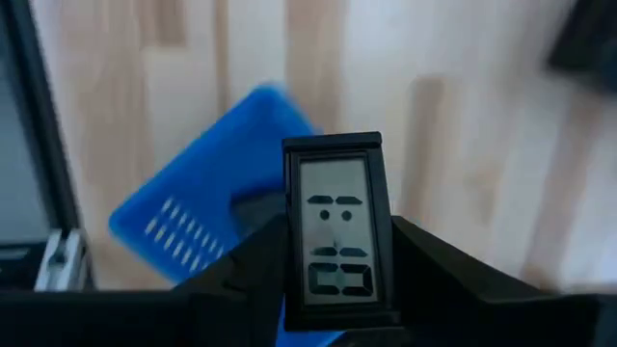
Operator: Is the grey display at (333, 226) located more distant from the camera compared to the surface at (38, 132)? Yes or no?
Robot: No.
Operator: Is the blue tray at (183, 226) located more distant from the camera compared to the surface at (504, 186)? Yes or no?
Robot: No.
Operator: Is the surface at (245, 91) located more distant from the camera compared to the surface at (537, 189)? Yes or no?
Robot: No.
Operator: Is the surface at (453, 173) located more distant from the camera compared to the surface at (376, 195)? Yes or no?
Robot: Yes.
Operator: what's the real distance the blue tray at (183, 226) to the grey display at (333, 226)
Report lengths in m. Just the number.
Robot: 0.146
Operator: Find the distance between the surface at (358, 143) and the camera. Report lengths in m. Just the number.
Robot: 0.100
